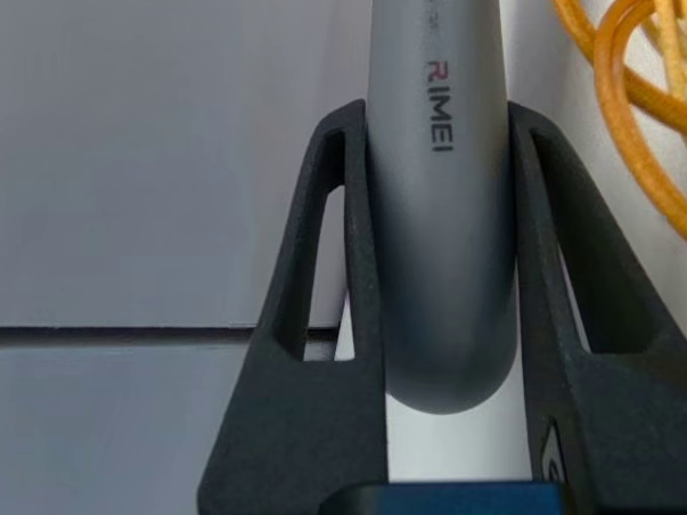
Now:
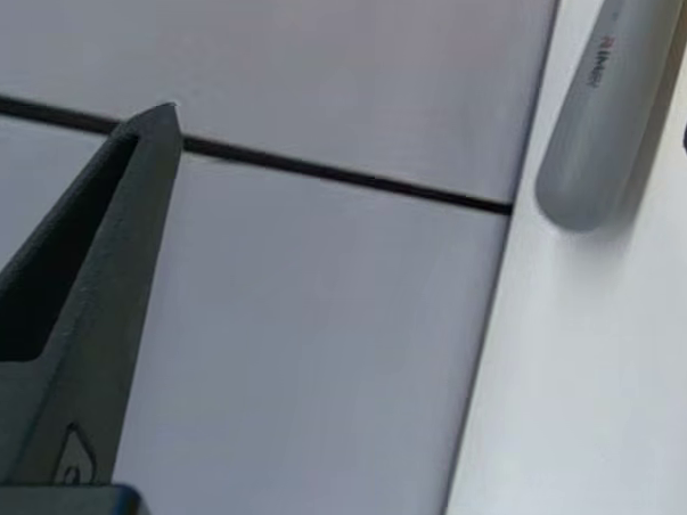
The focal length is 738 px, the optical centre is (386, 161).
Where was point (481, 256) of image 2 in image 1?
hidden
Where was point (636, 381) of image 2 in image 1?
out of view
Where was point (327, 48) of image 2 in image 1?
[25, 148]
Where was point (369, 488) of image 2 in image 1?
out of view
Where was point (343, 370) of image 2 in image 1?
out of view
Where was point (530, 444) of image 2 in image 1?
out of view
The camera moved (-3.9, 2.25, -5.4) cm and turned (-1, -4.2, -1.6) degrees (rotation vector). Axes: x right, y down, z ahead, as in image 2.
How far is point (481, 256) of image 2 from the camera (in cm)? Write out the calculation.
In image 1: hidden, so can't triangulate
Estimated depth ~ 23.1 cm
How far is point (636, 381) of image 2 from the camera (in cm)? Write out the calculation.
In image 1: out of view, so can't triangulate
Estimated depth ~ 19.6 cm
